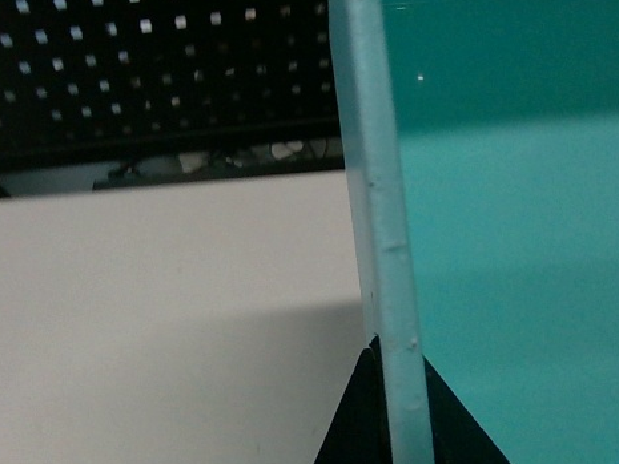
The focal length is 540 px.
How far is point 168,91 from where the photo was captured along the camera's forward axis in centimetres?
64.5

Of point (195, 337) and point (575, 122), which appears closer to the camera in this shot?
point (575, 122)

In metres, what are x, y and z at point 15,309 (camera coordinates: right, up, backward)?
(-0.189, -0.050, -0.355)

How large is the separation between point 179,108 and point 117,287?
364mm

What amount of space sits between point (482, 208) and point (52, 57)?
1.854 feet

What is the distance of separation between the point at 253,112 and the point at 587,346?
0.57 meters

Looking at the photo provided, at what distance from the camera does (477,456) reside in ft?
0.23

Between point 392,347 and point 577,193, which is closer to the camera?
point 392,347

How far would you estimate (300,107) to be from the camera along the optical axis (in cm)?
68.0

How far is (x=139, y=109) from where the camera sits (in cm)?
66.7

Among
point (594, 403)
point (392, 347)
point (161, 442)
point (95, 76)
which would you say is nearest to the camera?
point (392, 347)

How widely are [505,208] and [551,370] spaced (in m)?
0.05

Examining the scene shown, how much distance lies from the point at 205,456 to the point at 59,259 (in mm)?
174

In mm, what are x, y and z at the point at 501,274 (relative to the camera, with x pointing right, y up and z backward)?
(60, -13, -166)

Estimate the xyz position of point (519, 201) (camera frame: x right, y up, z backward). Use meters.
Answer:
(0.067, 0.010, -0.169)

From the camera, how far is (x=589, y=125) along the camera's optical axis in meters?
0.17

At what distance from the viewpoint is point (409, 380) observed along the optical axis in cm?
7.3

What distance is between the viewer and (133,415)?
1.014 feet

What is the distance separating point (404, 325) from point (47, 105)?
2.220ft

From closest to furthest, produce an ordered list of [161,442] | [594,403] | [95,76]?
[594,403] → [161,442] → [95,76]

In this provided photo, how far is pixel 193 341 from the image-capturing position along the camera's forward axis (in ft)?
1.09

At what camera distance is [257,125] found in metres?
0.70

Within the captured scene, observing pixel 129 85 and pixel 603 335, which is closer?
pixel 603 335
